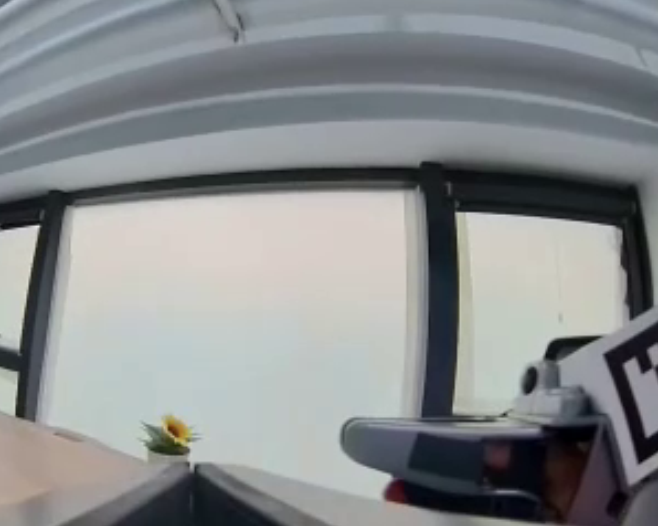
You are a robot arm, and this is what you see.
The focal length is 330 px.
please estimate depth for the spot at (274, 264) 1298mm
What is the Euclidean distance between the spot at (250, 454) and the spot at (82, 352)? 890mm
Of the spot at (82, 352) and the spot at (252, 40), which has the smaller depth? The spot at (252, 40)
